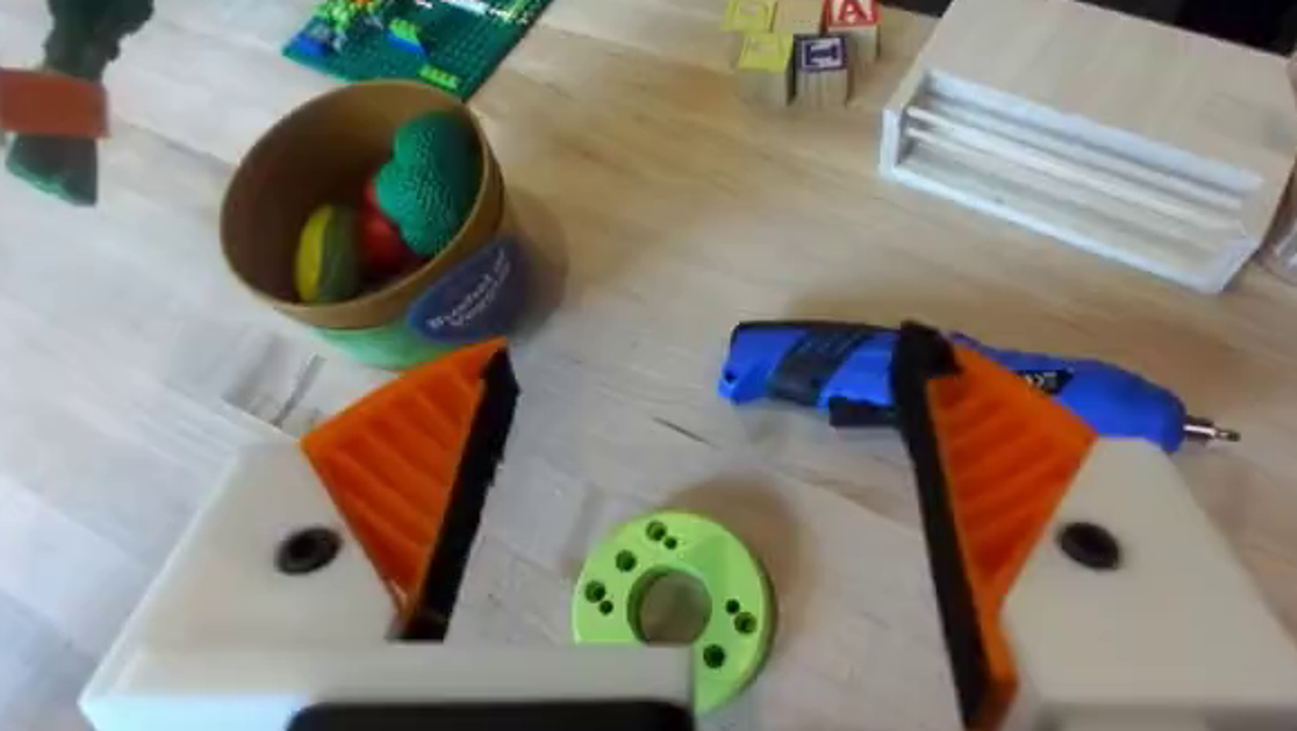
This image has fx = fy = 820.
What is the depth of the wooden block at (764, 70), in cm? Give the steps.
Actual span: about 4.5 cm
Opposite edges: (764, 34), (764, 104)
Span in pixels = 104 - 34 = 70 px
Depth = focal length * actual span / span in pixels = 820 * 4.5 / 70 = 52.7 cm
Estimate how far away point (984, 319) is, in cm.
45.1
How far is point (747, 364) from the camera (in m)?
0.41
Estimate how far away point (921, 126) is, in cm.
46.6
